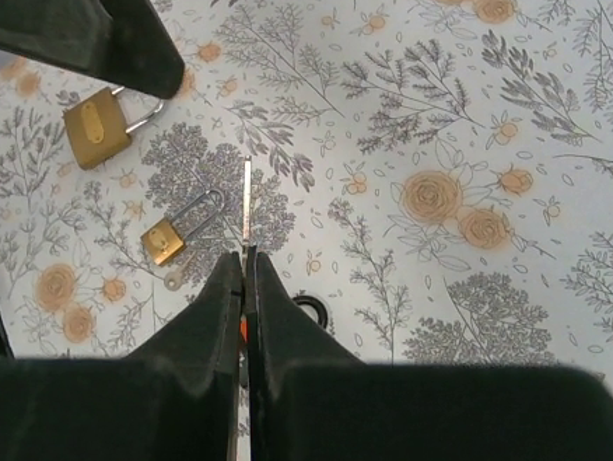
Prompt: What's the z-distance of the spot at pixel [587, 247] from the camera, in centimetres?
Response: about 35.7 cm

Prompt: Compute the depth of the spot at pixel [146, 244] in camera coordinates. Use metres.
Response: about 0.416 m

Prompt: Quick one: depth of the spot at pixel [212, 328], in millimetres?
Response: about 93 mm

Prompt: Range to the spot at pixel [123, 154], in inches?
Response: about 18.2 in

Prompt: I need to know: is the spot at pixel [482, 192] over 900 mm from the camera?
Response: nope

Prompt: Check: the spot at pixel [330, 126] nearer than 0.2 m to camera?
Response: nope

